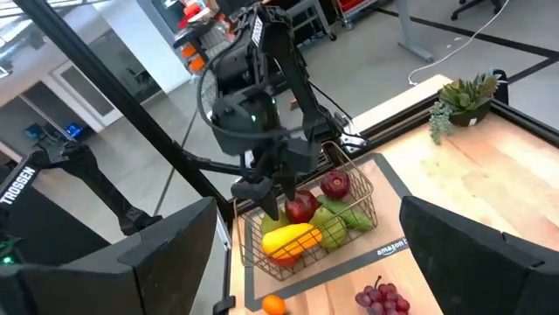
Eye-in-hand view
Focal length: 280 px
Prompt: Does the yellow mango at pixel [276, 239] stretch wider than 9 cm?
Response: No.

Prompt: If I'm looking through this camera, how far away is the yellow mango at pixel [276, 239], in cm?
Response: 53.1 cm.

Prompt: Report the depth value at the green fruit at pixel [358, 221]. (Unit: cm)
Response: 58.1 cm.

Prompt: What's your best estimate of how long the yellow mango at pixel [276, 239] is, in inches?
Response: 4.4 in.

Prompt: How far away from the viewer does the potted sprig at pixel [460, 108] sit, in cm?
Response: 61.3 cm.

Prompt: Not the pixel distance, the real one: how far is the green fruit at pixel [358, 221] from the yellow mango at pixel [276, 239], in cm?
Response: 17.7 cm.

